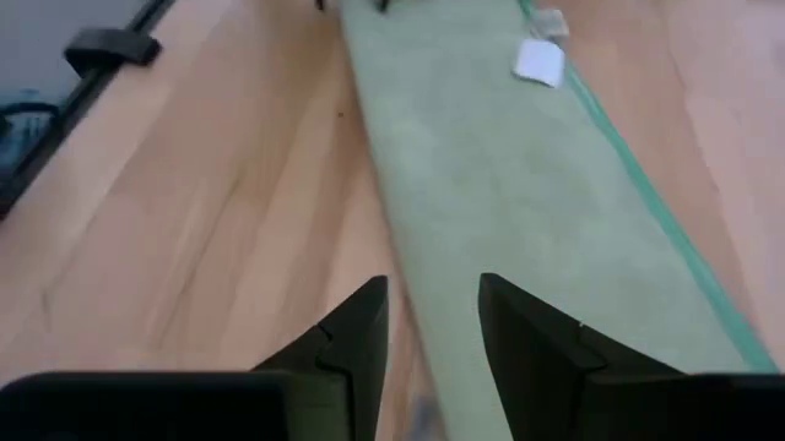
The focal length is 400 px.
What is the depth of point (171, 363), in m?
0.18
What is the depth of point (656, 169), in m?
0.27
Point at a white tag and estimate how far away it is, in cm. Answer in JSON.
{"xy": [541, 55], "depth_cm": 31.7}
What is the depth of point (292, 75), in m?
0.29
